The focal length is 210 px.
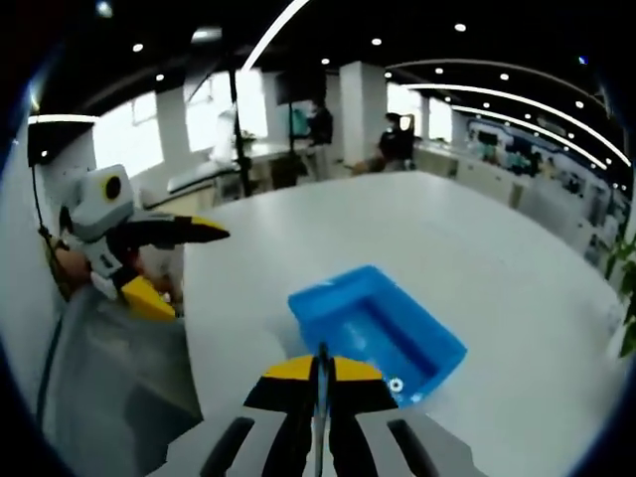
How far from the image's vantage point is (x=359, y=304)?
11.16 inches

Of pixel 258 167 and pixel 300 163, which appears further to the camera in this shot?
pixel 258 167

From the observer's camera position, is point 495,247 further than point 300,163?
No

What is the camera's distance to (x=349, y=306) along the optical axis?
0.281 m

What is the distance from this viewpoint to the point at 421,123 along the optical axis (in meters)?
4.212

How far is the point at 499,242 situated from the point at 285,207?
0.613 m

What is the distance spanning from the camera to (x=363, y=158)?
11.689ft

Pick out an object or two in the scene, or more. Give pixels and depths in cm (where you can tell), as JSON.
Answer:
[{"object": "tweezers", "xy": [321, 370]}, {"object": "container", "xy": [378, 323], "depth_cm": 25.5}]

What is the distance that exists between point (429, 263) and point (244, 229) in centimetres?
41.9

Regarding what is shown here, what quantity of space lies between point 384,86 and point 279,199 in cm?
396.4

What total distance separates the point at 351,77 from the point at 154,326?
425.9cm

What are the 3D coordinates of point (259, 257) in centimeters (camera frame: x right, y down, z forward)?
(-11.7, 0.8, 38.9)

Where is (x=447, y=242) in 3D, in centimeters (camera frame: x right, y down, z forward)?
(28.4, -2.4, 41.2)

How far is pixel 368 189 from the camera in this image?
0.714m

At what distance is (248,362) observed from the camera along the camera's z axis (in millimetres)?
214

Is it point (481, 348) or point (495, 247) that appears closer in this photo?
point (481, 348)

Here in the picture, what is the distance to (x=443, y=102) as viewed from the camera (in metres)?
3.935

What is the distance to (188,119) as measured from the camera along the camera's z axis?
2.638 m
